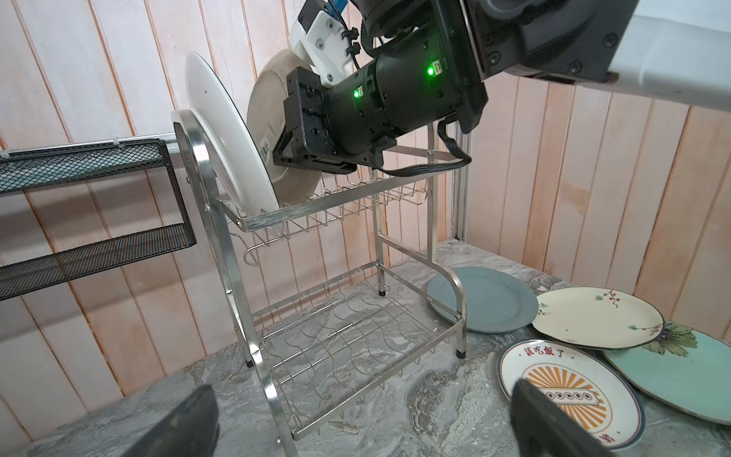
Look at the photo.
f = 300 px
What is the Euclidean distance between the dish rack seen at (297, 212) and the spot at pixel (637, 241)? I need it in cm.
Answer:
73.9 centimeters
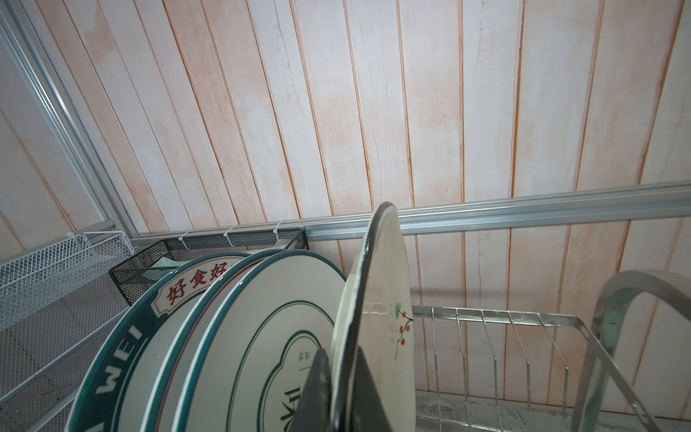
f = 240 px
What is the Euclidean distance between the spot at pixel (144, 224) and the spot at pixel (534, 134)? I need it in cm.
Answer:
75.7 centimeters
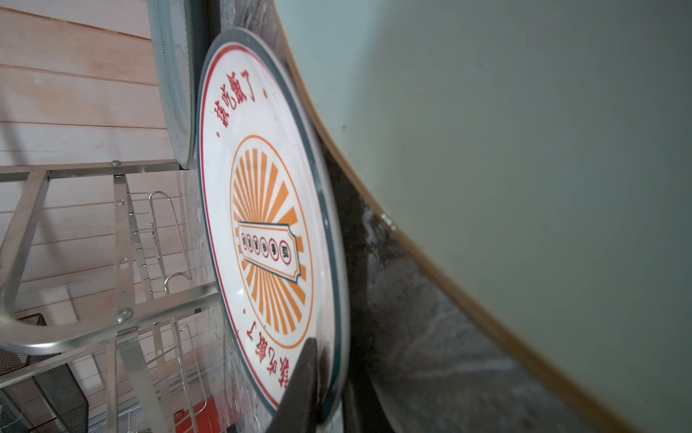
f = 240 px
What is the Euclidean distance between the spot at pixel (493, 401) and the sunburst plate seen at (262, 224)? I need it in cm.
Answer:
11.5 centimeters
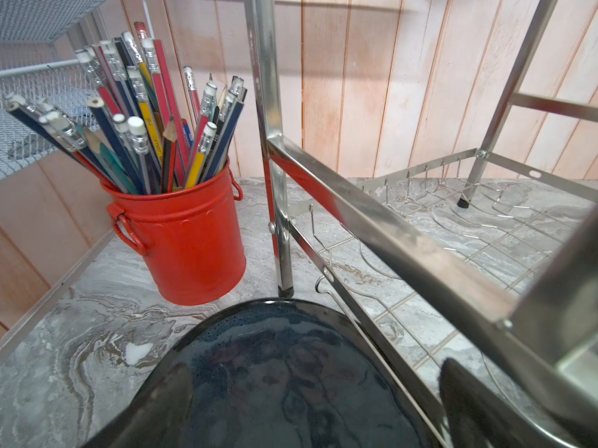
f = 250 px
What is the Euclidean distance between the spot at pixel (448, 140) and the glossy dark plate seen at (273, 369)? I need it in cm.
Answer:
45.9 centimeters
